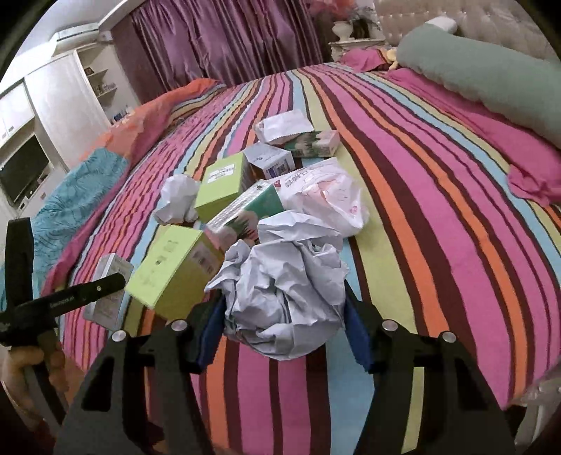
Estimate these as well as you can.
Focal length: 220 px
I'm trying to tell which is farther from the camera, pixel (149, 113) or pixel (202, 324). pixel (149, 113)
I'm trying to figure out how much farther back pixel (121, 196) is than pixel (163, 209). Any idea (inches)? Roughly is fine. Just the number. 8
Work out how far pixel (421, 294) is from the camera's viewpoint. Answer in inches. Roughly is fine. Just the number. 6
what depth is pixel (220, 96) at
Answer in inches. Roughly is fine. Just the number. 42
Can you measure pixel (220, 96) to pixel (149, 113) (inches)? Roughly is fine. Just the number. 22
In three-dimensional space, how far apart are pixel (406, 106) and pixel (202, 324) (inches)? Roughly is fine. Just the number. 21
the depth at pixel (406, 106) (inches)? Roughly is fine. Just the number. 15
